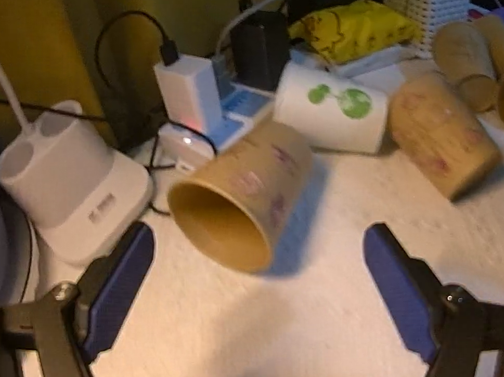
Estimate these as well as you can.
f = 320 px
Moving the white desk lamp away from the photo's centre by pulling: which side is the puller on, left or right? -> Left.
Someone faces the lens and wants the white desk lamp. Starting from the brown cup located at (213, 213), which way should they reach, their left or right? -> Right.
